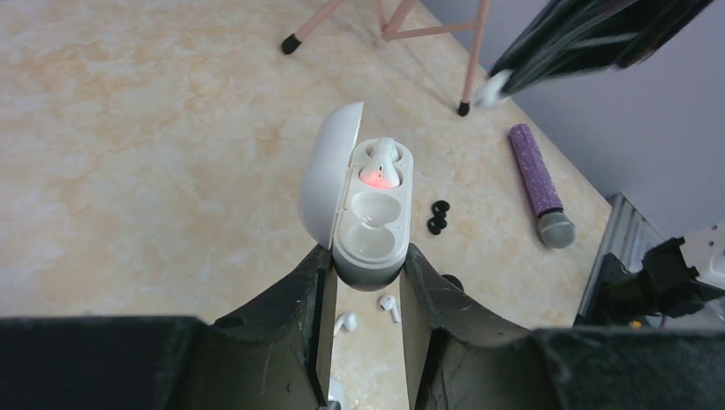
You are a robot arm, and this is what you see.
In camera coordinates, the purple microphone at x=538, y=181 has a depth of 24.5 inches.
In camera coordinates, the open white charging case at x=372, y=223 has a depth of 4.9 inches.
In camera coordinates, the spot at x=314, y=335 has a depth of 3.4 inches.
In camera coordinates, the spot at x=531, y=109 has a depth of 32.6 inches.
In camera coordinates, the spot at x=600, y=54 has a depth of 8.4 inches.
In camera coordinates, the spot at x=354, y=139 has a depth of 5.2 inches.
